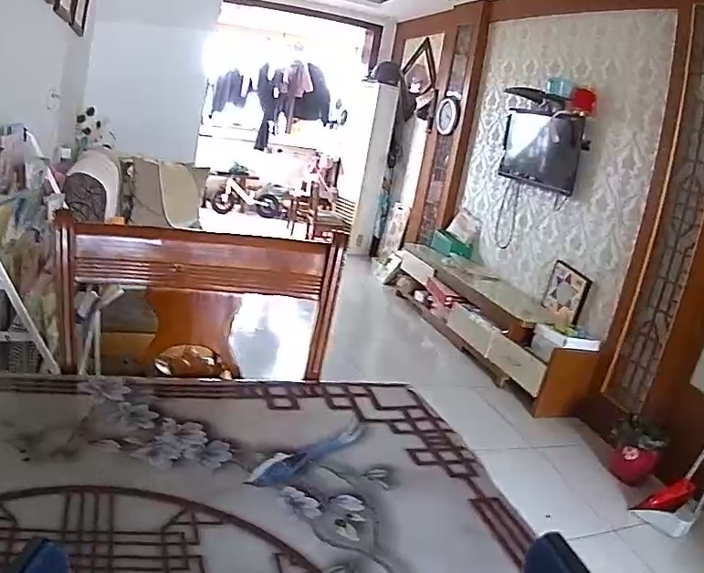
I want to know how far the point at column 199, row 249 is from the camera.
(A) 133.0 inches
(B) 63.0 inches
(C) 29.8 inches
C
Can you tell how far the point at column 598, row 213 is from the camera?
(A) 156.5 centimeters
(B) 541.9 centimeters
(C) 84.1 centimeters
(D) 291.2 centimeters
D
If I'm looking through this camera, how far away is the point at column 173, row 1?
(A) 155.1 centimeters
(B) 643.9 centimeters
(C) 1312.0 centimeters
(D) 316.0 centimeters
D
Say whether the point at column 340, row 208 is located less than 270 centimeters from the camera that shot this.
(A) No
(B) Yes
A
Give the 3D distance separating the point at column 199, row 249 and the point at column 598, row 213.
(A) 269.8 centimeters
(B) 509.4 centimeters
A
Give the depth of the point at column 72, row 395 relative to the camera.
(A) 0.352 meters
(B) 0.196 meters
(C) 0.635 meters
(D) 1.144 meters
C
